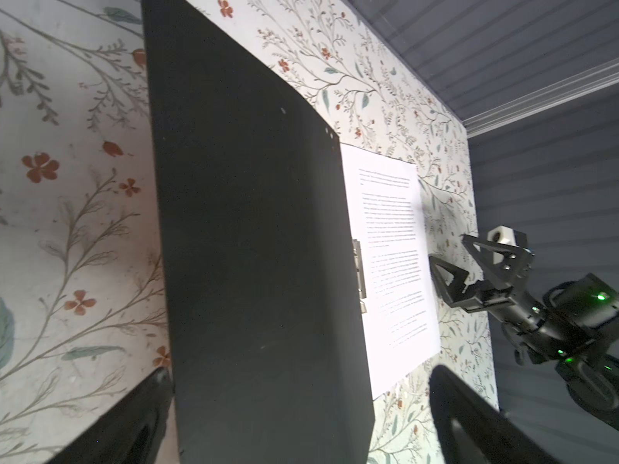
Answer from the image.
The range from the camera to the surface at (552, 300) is 40 centimeters.
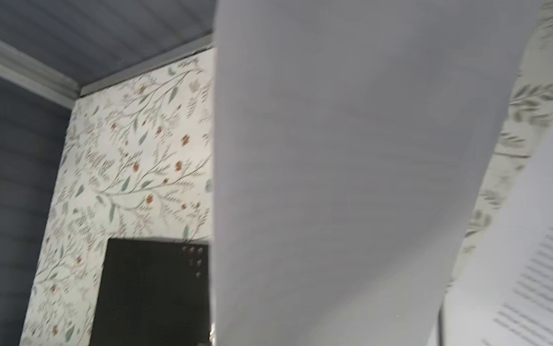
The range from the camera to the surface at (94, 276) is 54 centimeters.
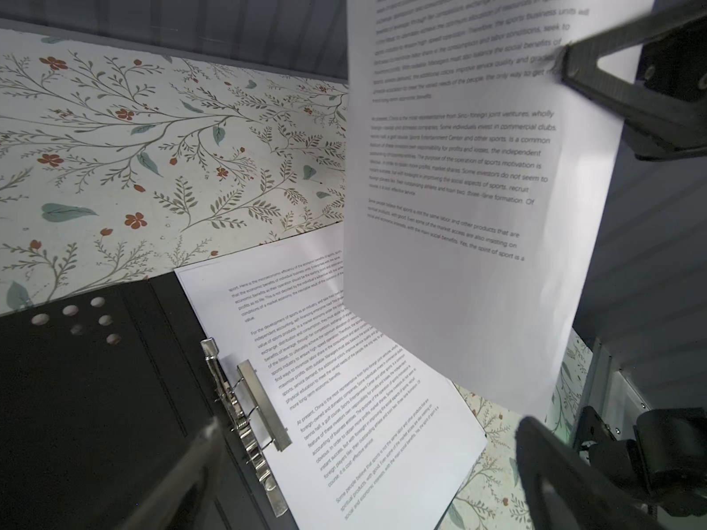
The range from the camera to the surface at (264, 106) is 46 centimeters.
